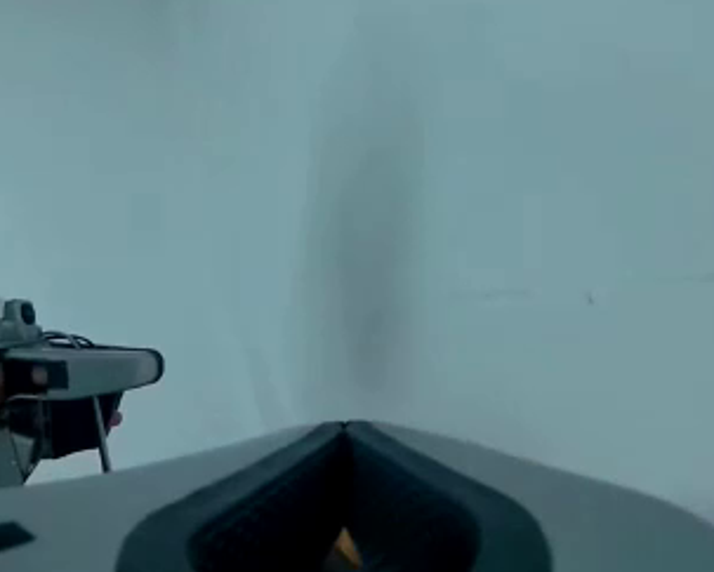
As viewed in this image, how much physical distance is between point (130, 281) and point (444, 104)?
3.044 feet

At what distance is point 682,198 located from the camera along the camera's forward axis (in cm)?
24.9

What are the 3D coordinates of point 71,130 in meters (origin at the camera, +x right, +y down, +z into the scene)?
(-0.819, -0.416, 0.785)

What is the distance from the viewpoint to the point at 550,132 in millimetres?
325

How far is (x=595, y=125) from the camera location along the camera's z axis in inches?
11.38

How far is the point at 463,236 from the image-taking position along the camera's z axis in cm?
44.4

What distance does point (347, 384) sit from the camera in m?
0.733

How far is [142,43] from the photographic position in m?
0.882

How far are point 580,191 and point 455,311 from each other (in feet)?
0.749

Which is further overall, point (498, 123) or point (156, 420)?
point (156, 420)

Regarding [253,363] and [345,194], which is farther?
[253,363]

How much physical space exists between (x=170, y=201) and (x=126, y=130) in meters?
0.259

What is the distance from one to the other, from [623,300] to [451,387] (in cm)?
27.9

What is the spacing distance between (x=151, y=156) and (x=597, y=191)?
1.101 metres

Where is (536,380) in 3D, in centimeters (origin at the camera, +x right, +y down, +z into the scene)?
(22.0, 12.1, 41.7)

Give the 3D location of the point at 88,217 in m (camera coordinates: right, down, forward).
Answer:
(-0.744, -0.167, 0.831)

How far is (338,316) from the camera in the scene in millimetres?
695

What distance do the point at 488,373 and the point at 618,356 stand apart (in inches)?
6.76

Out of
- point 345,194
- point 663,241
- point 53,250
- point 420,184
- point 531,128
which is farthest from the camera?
point 53,250

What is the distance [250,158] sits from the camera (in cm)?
79.2

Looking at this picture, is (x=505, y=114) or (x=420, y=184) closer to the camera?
(x=505, y=114)

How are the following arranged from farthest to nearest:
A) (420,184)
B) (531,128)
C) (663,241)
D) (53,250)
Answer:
1. (53,250)
2. (420,184)
3. (531,128)
4. (663,241)

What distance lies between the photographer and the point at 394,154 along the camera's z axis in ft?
1.600
